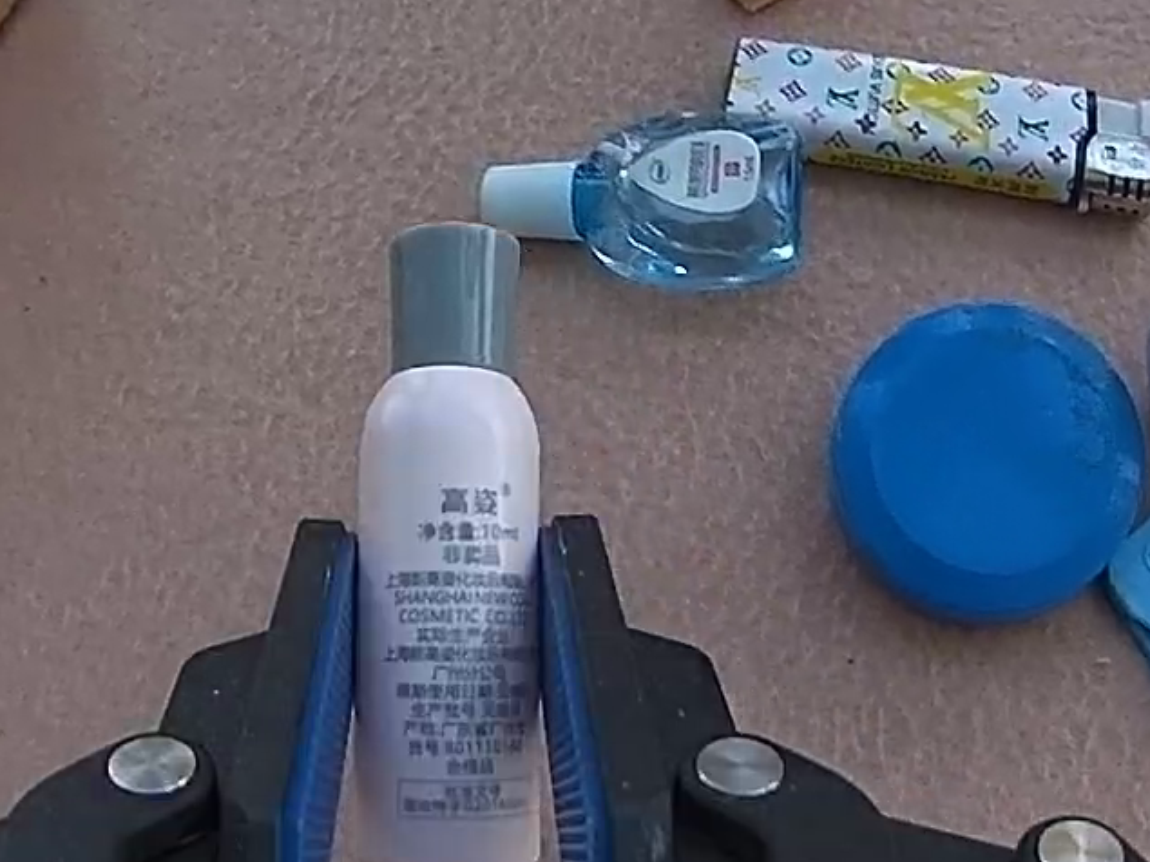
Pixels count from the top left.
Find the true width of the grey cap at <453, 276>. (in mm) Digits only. 14
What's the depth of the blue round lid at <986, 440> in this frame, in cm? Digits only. 15.2
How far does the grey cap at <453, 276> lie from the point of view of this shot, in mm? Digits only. 123
